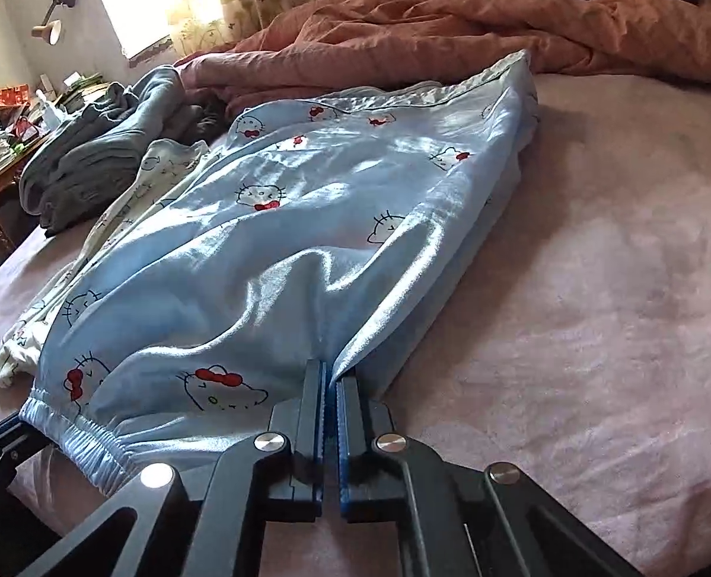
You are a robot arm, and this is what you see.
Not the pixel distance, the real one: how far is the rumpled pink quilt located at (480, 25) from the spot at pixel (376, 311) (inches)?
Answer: 21.1
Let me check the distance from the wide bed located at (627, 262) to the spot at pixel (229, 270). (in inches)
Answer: 6.9
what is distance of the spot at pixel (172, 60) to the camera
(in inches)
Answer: 47.8
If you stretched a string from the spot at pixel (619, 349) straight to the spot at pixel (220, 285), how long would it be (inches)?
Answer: 6.2
